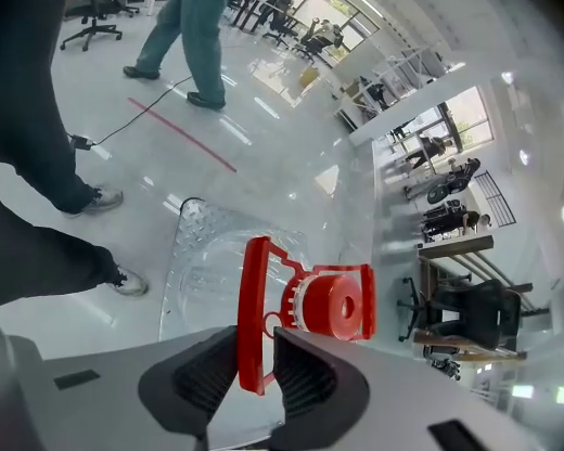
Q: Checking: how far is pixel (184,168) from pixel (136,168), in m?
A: Somewhere around 0.248 metres.
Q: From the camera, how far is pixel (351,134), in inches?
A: It's 94.5 inches away.
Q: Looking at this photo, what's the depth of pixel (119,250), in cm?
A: 48.4 centimetres.
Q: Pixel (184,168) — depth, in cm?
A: Roughly 75.6 centimetres.
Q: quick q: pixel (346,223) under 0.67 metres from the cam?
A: No
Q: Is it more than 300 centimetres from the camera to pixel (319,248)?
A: No
